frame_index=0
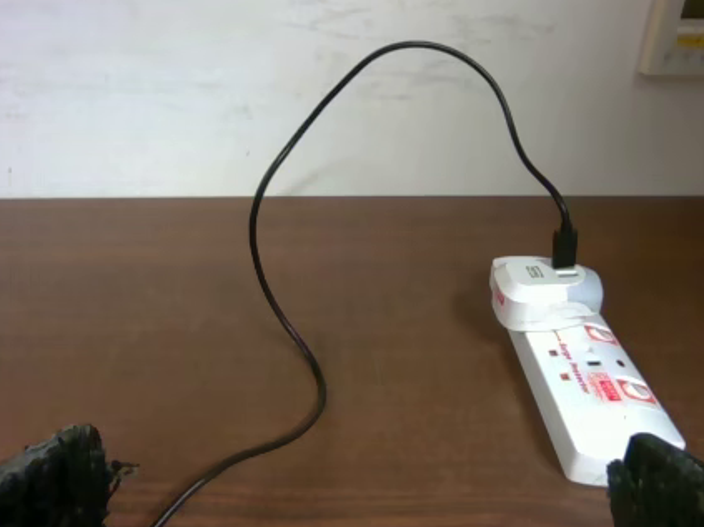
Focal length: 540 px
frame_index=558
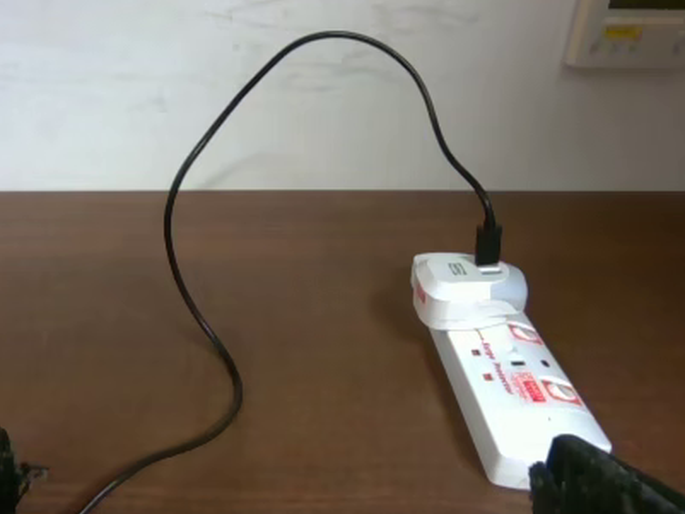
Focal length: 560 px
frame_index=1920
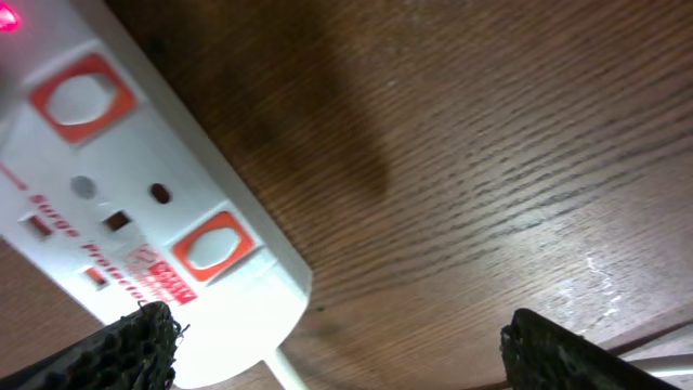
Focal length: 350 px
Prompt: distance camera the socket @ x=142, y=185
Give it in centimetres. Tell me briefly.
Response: Depth: 10.2cm.

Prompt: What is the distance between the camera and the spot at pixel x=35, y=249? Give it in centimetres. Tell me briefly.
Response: 11.0cm.

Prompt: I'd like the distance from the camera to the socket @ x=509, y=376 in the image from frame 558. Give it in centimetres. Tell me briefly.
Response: Approximately 33.2cm.

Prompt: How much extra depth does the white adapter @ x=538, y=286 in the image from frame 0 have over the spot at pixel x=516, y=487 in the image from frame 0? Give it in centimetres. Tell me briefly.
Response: About 7.0cm.

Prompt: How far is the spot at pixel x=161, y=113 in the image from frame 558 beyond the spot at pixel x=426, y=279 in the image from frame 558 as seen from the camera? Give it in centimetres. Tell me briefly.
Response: Something like 17.9cm.

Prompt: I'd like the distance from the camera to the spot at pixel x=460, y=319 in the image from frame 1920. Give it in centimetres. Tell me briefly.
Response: The depth is 15.7cm.

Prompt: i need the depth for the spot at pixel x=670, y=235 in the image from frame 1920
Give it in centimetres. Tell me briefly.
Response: It's roughly 13.8cm from the lens.

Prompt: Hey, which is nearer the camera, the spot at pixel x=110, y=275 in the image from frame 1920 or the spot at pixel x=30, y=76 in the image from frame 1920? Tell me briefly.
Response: The closer one is the spot at pixel x=30, y=76 in the image from frame 1920.

